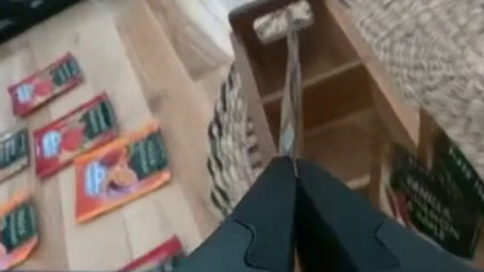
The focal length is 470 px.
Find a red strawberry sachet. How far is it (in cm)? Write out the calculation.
Location: (60, 76)
Endpoints: (11, 104), (78, 66)
Apparent size = √((78 - 11)² + (104 - 66)²) = 77 px
Physical size ≈ 7.6 cm
Depth = focal length · physical size / apparent size = 470 · 7.6 / 77 = 46.4 cm
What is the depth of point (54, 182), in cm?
37.2
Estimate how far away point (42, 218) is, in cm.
34.8
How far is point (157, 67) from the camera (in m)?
0.440
